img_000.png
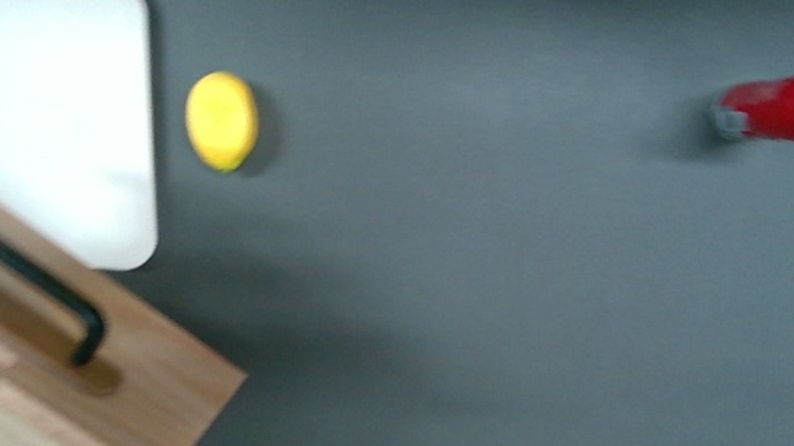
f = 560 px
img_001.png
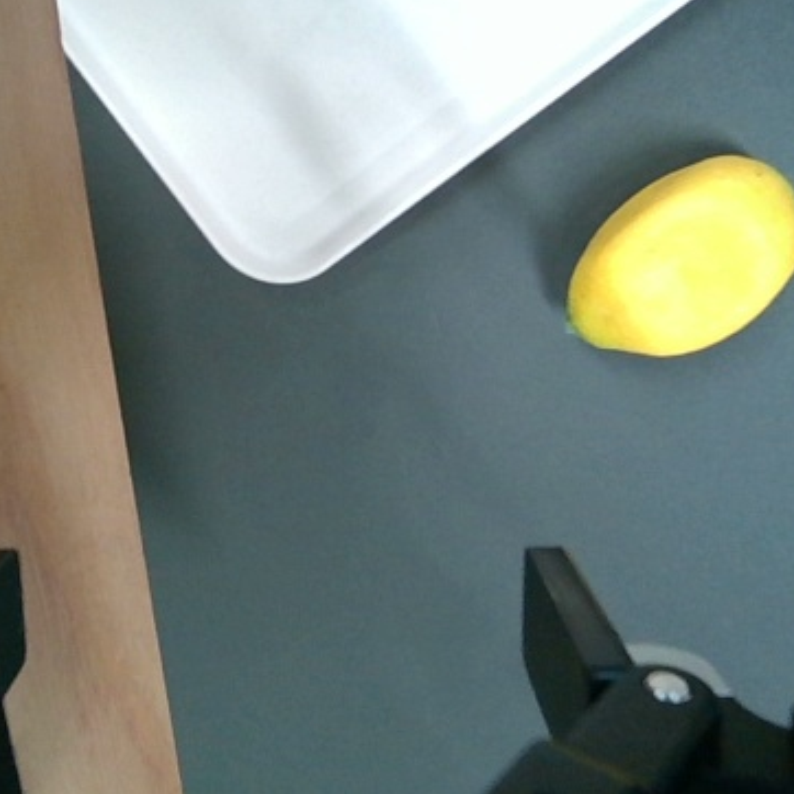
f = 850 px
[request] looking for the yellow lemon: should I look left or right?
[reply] right
